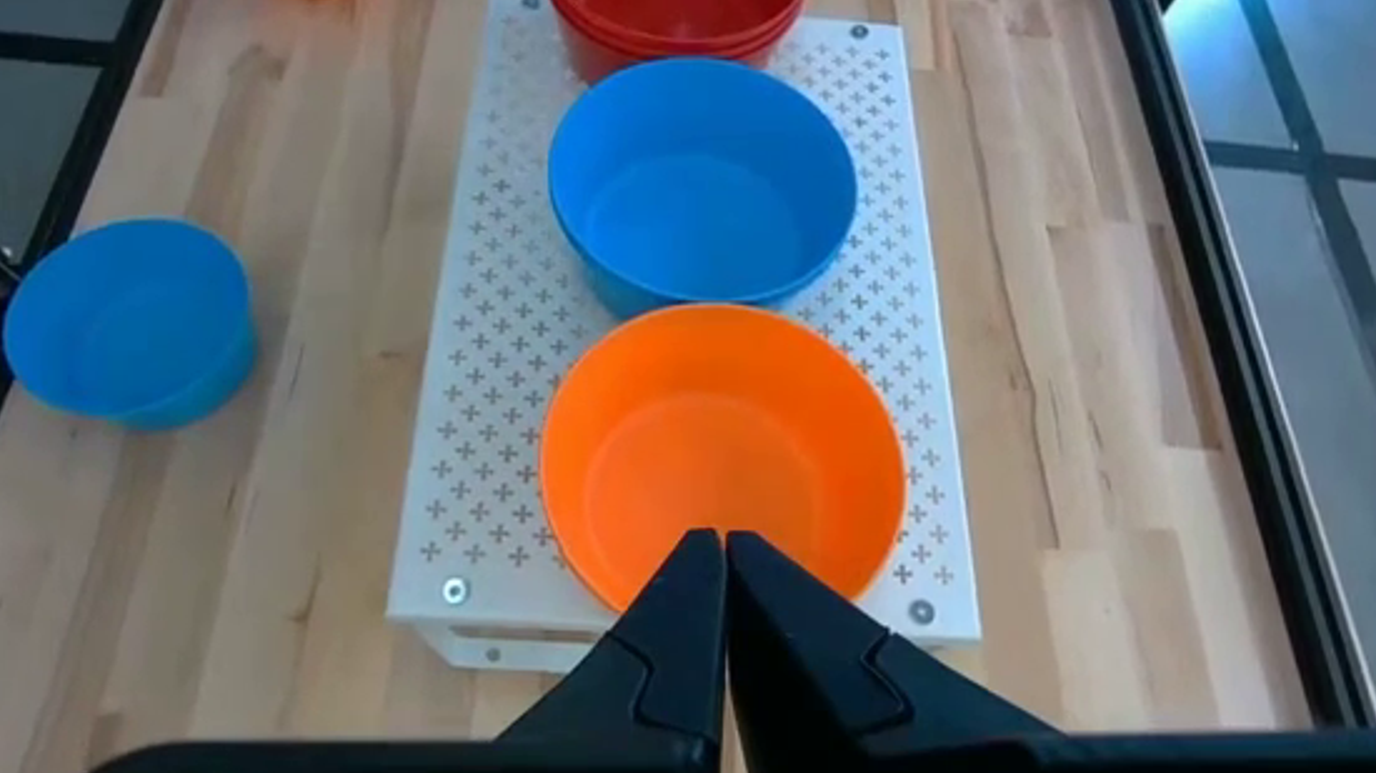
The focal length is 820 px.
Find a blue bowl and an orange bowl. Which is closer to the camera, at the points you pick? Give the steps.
Blue bowl: at (131, 338), depth: about 45.8 cm
Orange bowl: at (721, 429), depth: about 29.5 cm
Comparison: 29.5 < 45.8
Closer: orange bowl
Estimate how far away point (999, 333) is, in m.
0.518
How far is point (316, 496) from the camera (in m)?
0.437
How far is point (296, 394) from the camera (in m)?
0.459
